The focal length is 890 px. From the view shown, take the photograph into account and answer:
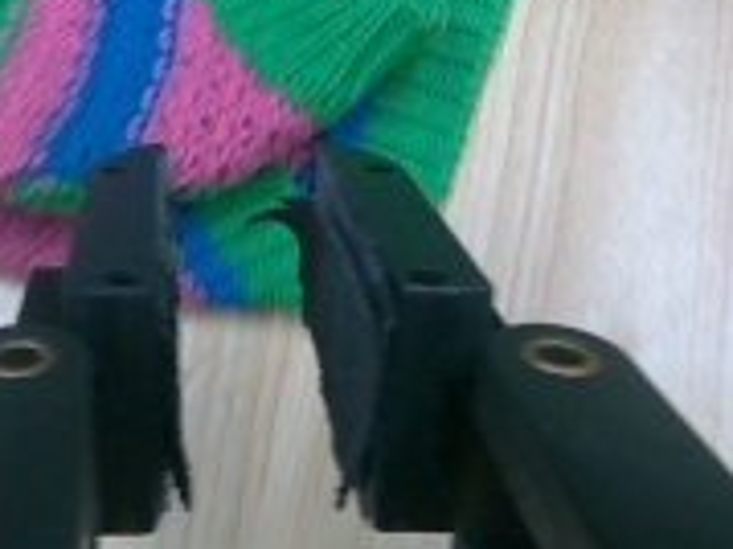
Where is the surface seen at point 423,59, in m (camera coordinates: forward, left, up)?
(0.159, -0.009, 0.038)

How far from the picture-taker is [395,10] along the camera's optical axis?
6.07 inches

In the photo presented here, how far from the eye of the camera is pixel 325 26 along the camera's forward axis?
15.0 cm

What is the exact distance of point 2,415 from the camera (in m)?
0.065

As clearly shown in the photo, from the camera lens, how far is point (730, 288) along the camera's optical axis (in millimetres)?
154

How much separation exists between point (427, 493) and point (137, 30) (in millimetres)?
100

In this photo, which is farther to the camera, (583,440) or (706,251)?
(706,251)

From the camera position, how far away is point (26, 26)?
0.150 metres

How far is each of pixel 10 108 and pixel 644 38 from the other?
0.365ft

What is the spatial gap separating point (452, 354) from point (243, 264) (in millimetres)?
71

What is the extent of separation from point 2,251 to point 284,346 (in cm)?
5.3

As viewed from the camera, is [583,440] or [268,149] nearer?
[583,440]

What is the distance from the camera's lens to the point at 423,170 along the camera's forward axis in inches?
6.09

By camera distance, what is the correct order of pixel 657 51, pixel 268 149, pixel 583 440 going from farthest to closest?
pixel 657 51, pixel 268 149, pixel 583 440

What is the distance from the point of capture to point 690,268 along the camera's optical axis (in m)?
0.154

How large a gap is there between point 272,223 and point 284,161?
0.035 ft

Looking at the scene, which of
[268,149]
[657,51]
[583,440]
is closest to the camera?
[583,440]

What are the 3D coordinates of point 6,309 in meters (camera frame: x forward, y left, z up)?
(0.149, 0.064, -0.006)

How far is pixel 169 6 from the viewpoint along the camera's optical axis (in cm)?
15.1

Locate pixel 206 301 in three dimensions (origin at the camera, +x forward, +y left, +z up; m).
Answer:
(0.148, 0.027, -0.004)

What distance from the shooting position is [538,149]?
160 mm

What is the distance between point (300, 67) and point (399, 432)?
8.1 centimetres
